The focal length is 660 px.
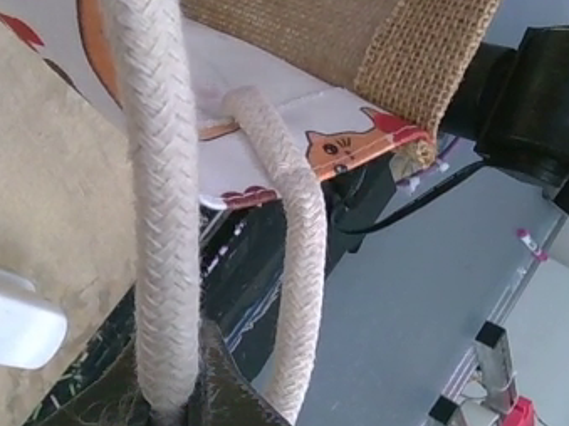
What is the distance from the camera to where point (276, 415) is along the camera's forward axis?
0.296 feet

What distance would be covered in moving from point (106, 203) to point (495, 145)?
23.1cm

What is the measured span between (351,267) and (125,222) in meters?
0.236

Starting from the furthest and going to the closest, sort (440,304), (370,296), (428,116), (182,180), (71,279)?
(440,304) > (370,296) > (71,279) > (428,116) > (182,180)

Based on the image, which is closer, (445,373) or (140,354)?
(140,354)

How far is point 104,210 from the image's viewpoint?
0.993 ft

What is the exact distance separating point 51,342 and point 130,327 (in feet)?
0.310

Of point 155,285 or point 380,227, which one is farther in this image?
point 380,227

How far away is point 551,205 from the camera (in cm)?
88.6

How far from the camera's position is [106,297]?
0.324 meters

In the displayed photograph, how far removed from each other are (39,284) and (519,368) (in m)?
2.563

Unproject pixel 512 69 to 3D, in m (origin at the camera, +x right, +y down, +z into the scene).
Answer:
(0.132, -0.083, 0.396)

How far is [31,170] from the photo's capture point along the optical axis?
26.3 cm

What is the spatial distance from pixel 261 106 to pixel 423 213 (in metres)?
0.431

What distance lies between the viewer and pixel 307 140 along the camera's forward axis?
174 mm

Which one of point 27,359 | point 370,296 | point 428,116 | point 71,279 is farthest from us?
point 370,296

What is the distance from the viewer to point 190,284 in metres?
0.088

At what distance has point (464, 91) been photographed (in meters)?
0.414

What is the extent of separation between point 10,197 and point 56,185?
0.071 ft

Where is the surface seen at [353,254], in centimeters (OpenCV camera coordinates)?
(5.1, 3.1, 50.3)

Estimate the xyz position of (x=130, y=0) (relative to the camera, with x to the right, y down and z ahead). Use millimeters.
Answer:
(-18, -24, 73)

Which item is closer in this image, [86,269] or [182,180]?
[182,180]

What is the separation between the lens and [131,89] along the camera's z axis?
77mm
